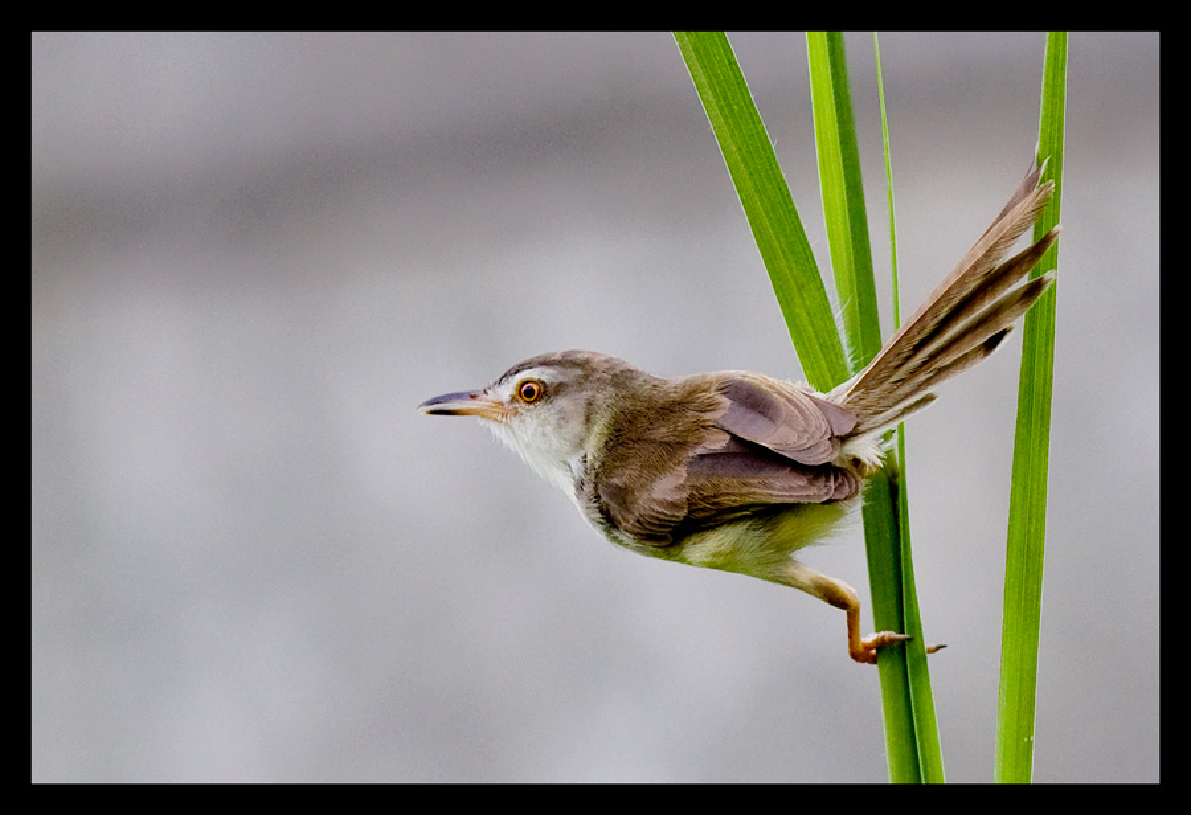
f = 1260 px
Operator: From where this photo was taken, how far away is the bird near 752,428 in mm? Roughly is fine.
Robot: 225 mm
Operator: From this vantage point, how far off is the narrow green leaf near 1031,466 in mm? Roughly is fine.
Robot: 221 mm
